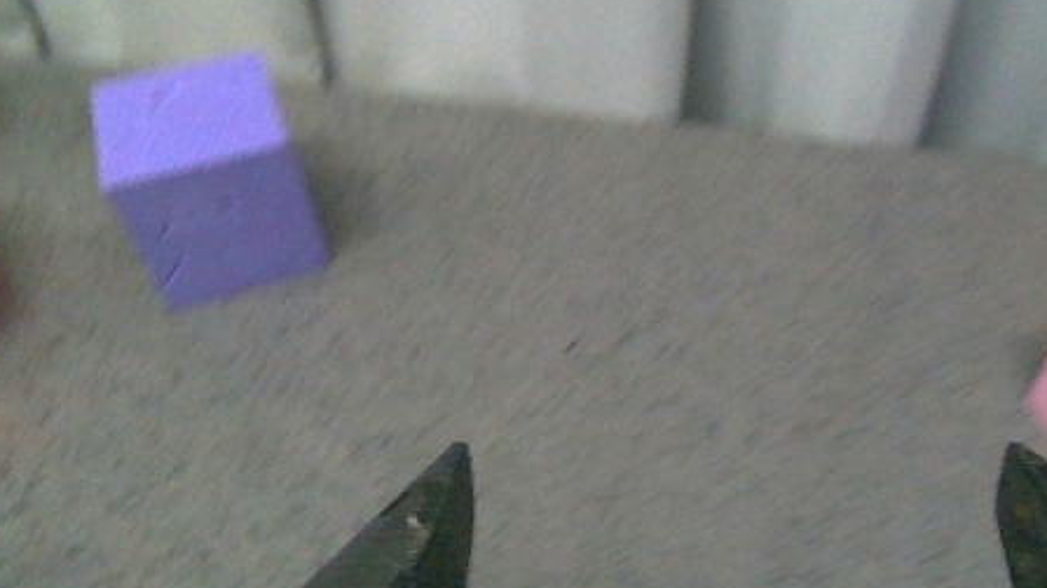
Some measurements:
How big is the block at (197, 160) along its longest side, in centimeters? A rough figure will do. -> Probably 8 cm.
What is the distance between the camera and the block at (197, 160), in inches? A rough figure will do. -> I'd say 12 in.
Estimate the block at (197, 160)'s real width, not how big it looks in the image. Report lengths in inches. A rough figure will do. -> Best guess: 2 in.
